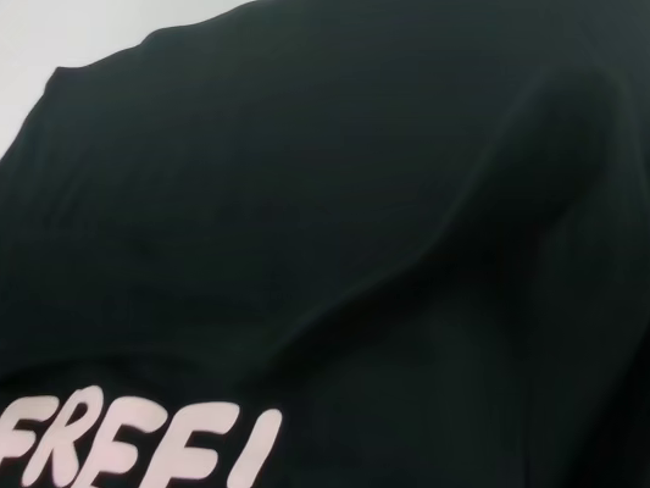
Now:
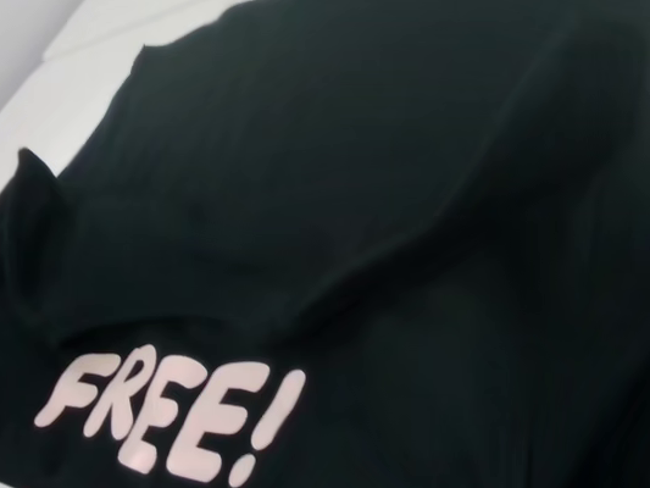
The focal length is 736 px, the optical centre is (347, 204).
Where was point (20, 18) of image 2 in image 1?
out of view
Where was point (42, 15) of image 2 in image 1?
out of view
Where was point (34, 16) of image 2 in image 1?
out of view
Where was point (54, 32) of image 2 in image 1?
out of view
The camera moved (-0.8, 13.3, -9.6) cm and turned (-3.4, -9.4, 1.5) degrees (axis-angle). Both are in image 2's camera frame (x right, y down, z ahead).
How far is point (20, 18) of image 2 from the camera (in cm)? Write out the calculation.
Same point in image 1: out of view, so can't triangulate
Estimated depth ≈ 100.8 cm
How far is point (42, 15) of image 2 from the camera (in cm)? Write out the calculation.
Same point in image 1: out of view, so can't triangulate
Estimated depth ≈ 103.0 cm
